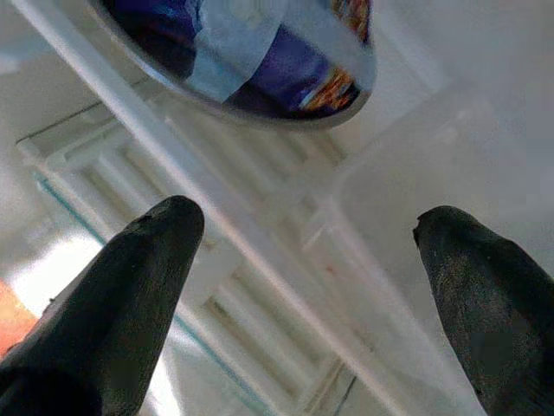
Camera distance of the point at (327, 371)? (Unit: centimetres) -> Approximately 31.1 centimetres.
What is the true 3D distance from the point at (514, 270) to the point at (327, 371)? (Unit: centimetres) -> Approximately 27.9 centimetres.
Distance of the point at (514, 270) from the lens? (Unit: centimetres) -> Approximately 6.8 centimetres.
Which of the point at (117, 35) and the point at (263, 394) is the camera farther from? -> The point at (263, 394).
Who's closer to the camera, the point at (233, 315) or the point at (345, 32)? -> The point at (345, 32).
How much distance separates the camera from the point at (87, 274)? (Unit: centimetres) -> Approximately 6.4 centimetres.
